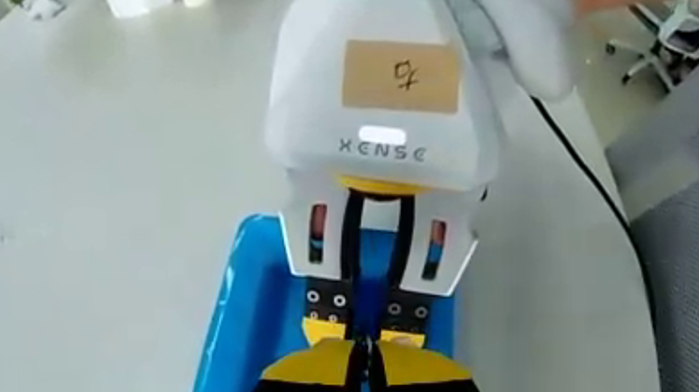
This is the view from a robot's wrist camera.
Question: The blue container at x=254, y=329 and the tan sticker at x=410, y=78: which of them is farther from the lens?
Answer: blue container

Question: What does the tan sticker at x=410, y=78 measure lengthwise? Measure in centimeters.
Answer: 2.5

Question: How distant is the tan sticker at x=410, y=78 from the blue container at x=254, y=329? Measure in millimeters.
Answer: 191

